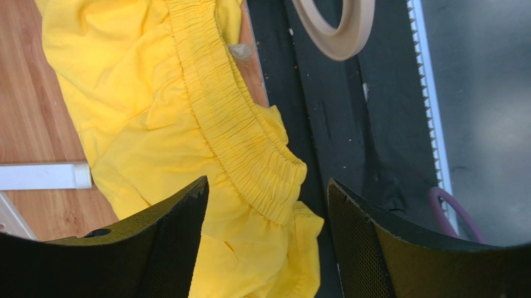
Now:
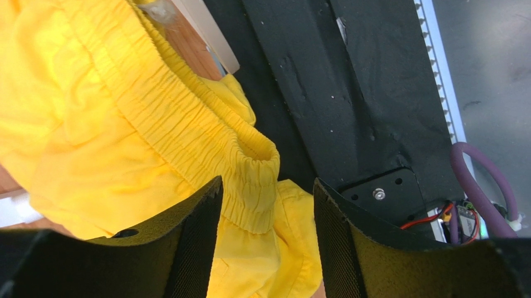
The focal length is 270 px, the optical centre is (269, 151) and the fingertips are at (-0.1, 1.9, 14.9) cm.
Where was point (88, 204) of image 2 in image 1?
[143, 177]
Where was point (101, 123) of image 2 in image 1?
[174, 116]
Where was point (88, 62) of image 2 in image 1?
[180, 73]
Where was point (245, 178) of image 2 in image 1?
[282, 176]
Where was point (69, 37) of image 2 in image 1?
[171, 55]
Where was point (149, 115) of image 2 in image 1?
[212, 117]
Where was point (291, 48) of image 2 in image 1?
[325, 97]
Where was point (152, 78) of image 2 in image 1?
[223, 91]
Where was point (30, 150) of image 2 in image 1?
[106, 129]
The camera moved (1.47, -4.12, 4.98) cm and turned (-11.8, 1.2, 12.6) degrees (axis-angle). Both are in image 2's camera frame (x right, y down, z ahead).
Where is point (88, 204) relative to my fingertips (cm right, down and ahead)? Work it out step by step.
Match in image 1: (143, 177)
Lens distortion: small
Corrected for the turn = (143, 177) rotated by (11.8, -1.2, -12.6) degrees = (140, 149)
Shift in y = 149 - 204 = -55 px
Pixels from centre = 149 - 151 = -2 px
Depth = (focal length × move down - pixels from centre × move ahead) / shift = (270 × (-4.12) - (-2) × 4.98) / (-55) = (-1112.4 - (-9.96)) / (-55) = -1102.44 / (-55) = 20.0 cm
Right of the camera = (x - centre x) × depth / focal length = (88 - 269) × 20.0 / 270 = -13.4 cm
Down from the camera = (y - centre y) × depth / focal length = (204 - 151) × 20.0 / 270 = 3.9 cm
Offset = (right, down, depth) - fingertips = (-13.4, 3.9, 20.0) - (-0.1, 1.9, 14.9) = (-13.3, 2.0, 5.1) cm
Between the fingers? no
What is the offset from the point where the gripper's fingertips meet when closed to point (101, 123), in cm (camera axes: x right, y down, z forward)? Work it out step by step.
Match in image 1: (174, 116)
Lens distortion: small
Corrected for the turn = (174, 116) rotated by (11.8, -1.2, -12.6) degrees = (152, 81)
Shift in x = 152 - 101 = 51 px
Pixels from centre = 152 - 269 = -117 px
Depth = (focal length × move right - pixels from centre × move ahead) / shift = (270 × 1.47 - (-117) × 4.98) / 51 = (396.9 - (-582.66)) / 51 = 979.56 / 51 = 19.2 cm
Right of the camera ≈ -12.1 cm
Down from the camera ≈ -2.1 cm
Offset = (right, down, depth) - fingertips = (-12.1, -2.1, 19.2) - (-0.1, 1.9, 14.9) = (-12.0, -4.0, 4.3) cm
Between the fingers? no
